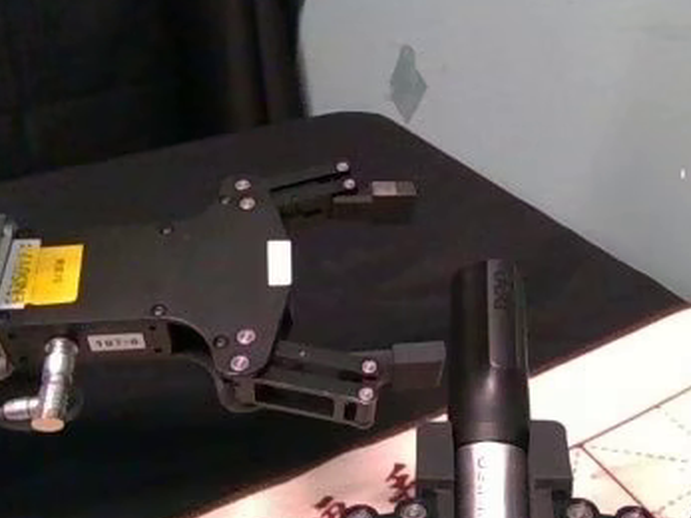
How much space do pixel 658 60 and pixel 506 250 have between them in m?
0.162

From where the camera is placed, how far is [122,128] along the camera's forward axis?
0.895m

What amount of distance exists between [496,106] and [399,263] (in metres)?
0.162

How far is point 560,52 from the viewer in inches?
20.11

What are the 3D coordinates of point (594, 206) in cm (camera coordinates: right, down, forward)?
(17.2, -3.6, 52.6)

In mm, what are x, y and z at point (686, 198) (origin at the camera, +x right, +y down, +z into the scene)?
(204, -36, 448)

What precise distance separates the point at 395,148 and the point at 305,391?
46.2 centimetres

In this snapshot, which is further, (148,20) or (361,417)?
(148,20)

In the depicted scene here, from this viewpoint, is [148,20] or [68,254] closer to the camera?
[68,254]

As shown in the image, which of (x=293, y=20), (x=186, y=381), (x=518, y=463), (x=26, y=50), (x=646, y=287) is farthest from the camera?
(x=293, y=20)

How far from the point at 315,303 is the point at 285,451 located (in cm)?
12.3

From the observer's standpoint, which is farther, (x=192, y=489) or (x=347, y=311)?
(x=347, y=311)

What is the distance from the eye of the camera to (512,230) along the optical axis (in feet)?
1.807

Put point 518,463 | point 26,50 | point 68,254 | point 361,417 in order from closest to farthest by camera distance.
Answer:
point 518,463
point 361,417
point 68,254
point 26,50

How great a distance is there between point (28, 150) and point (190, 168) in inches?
10.41

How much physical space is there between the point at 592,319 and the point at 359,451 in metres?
0.164

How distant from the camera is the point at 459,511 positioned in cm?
15.5

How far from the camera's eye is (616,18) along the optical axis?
45.6 centimetres

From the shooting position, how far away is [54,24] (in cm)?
81.6

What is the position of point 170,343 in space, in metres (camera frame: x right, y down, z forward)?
(-0.058, 0.028, 0.279)

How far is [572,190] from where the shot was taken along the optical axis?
1.776ft

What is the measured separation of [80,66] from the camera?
0.845m

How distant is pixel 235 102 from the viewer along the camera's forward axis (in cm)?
87.6
